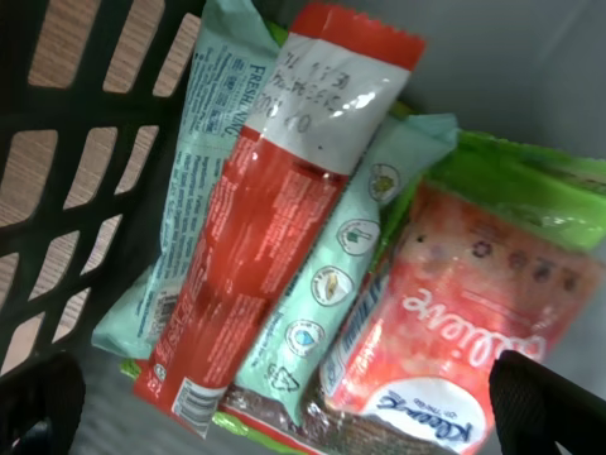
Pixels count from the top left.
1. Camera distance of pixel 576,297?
115mm
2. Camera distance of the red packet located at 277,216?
124mm
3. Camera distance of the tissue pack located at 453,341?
122mm
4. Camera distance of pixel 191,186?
136mm
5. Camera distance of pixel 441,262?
117mm
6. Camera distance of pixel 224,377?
143mm
